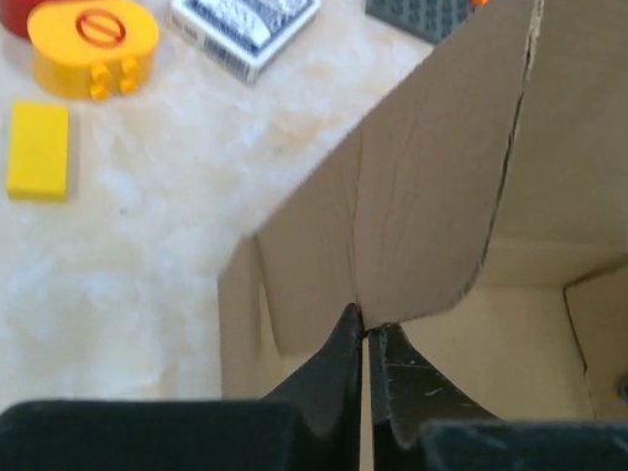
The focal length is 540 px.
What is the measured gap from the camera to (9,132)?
28.5 cm

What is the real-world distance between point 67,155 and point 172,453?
0.276 metres

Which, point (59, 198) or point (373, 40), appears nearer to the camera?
point (59, 198)

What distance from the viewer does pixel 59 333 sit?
255 millimetres

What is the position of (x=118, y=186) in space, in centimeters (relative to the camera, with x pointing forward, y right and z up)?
(29.4, -10.2, 2.6)

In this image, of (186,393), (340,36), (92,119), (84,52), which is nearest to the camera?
(186,393)

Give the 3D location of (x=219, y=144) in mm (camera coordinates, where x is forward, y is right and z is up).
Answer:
(328, -55, 55)

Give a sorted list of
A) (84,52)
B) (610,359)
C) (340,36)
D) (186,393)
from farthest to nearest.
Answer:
1. (340,36)
2. (610,359)
3. (84,52)
4. (186,393)

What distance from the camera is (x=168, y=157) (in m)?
0.312

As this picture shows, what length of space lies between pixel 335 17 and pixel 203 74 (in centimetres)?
12.8

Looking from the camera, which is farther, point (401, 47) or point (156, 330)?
point (401, 47)

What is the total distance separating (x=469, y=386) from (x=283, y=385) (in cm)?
25.7

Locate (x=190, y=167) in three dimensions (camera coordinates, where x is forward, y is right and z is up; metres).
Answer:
(0.314, -0.069, 0.039)

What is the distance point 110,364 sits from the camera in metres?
0.257

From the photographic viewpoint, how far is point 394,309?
0.115 meters

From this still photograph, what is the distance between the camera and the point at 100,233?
281 millimetres

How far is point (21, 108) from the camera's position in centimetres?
28.0

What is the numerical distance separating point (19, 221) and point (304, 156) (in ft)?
0.532

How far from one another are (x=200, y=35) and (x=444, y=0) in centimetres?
23.3

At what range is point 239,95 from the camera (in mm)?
348

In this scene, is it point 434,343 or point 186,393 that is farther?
point 434,343

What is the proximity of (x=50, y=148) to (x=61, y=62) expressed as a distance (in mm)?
43

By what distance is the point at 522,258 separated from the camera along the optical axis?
31.2 cm
